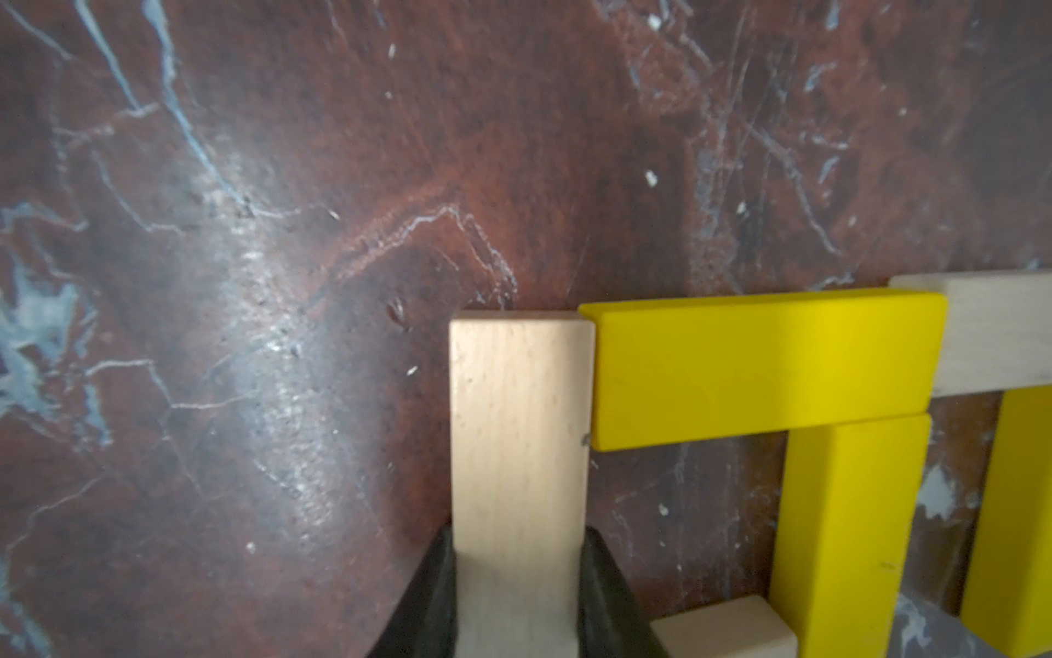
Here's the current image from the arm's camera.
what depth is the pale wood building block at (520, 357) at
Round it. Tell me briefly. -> The distance from the camera to the pale wood building block at (520, 357) is 8 centimeters.
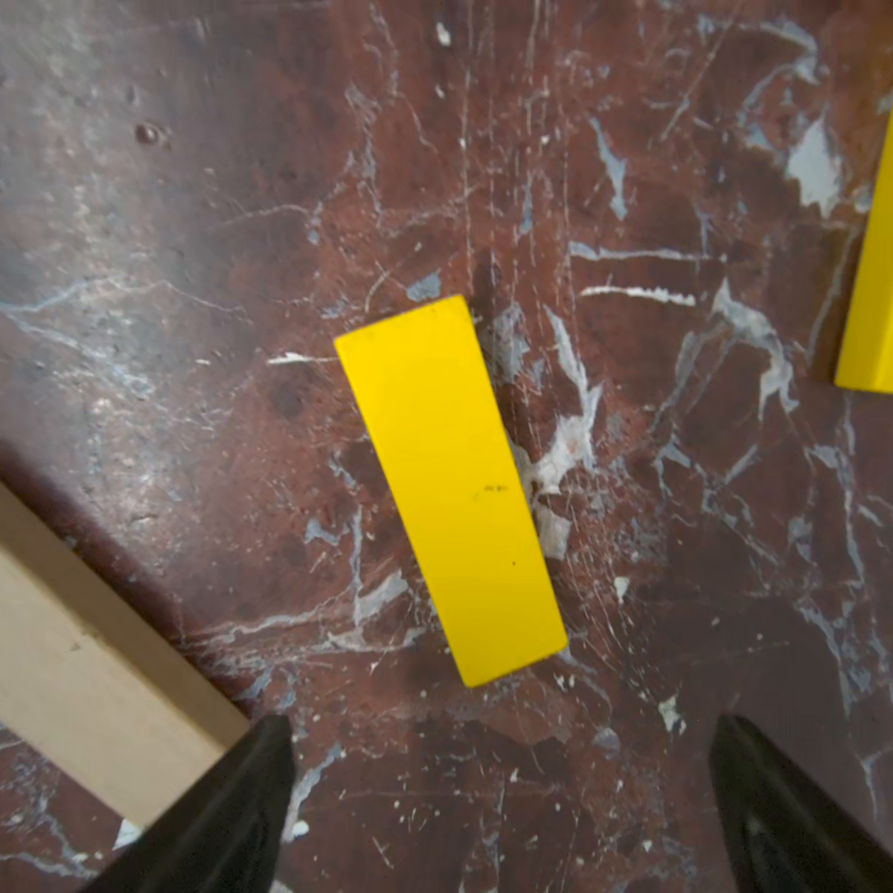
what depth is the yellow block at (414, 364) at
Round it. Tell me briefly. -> The distance from the camera to the yellow block at (414, 364) is 11 centimeters.
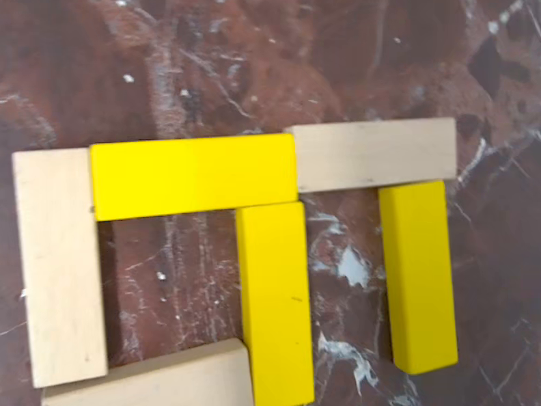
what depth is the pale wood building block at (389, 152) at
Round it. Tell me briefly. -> The distance from the camera to the pale wood building block at (389, 152) is 23 centimeters.
